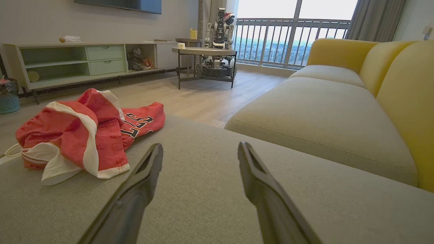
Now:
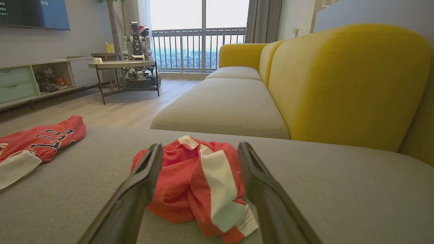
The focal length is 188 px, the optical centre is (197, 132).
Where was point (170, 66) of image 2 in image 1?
[248, 57]
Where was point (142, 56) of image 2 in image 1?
[223, 45]
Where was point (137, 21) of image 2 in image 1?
[224, 7]
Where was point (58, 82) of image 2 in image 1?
[144, 62]
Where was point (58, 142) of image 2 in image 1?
[136, 129]
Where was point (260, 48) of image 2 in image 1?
[368, 48]
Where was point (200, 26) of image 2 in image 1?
[291, 16]
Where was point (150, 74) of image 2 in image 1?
[227, 64]
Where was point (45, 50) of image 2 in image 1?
[137, 31]
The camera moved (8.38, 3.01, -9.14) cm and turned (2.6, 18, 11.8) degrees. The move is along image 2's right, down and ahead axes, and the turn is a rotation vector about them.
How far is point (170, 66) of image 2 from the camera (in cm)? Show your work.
Same point in image 1: (248, 57)
Lens distortion: small
Without the rotation = (248, 57) rotated by (-2.6, -18, -11.8) degrees = (173, 66)
Shift in x = 173 − 170 = 3 px, too small to triangulate
Depth by eye ≈ 431.0 cm
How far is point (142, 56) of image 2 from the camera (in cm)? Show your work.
Same point in image 1: (223, 45)
Lens distortion: small
Without the rotation = (223, 45) rotated by (-2.6, -18, -11.8) degrees = (146, 56)
Shift in x = 146 − 142 = 4 px, too small to triangulate
Depth by eye ≈ 296.2 cm
